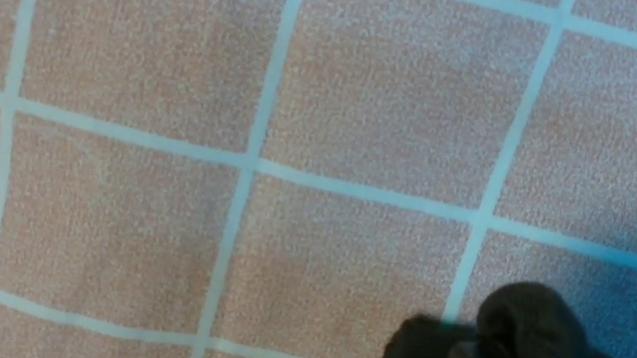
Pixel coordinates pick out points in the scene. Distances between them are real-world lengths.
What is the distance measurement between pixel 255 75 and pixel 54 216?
0.050 metres

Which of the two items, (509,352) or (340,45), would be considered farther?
(340,45)

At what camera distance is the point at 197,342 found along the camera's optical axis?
0.146m

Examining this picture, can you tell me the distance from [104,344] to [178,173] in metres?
0.040

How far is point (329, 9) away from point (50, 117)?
5.8 cm

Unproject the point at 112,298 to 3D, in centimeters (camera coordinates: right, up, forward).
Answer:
(-4.2, -2.5, 14.4)

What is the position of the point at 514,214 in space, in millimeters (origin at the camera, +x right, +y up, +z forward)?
(37, -7, 142)

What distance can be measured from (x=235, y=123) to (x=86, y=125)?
0.029m

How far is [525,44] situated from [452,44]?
13 millimetres

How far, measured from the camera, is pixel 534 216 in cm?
14.2

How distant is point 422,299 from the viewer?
0.144 m

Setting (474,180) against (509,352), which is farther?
(474,180)

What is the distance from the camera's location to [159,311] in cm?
14.5

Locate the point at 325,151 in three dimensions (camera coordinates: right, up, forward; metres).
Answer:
(0.001, 0.005, 0.140)

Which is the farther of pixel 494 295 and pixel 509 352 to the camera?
pixel 494 295

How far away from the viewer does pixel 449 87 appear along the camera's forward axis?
13.9cm

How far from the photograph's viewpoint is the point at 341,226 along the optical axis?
0.142m

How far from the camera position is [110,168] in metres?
0.140

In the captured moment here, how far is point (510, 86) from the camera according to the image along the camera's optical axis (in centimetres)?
13.9

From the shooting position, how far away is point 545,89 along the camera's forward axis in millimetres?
139

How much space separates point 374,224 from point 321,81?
30 mm
